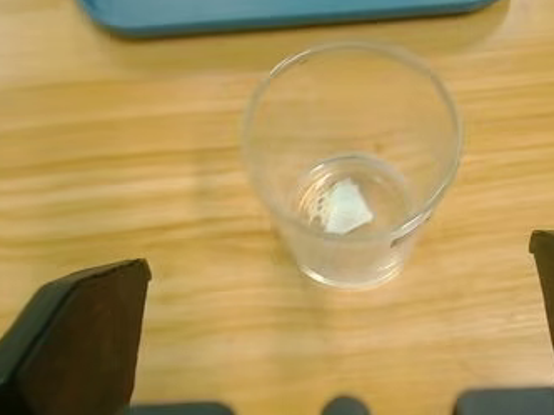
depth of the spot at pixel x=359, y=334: 22.2 cm
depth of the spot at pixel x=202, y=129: 27.2 cm
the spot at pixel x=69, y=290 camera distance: 9.3 cm
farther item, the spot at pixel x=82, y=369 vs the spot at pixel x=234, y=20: The spot at pixel x=234, y=20
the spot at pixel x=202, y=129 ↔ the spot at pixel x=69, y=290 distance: 18.7 cm
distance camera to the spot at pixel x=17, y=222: 26.8 cm
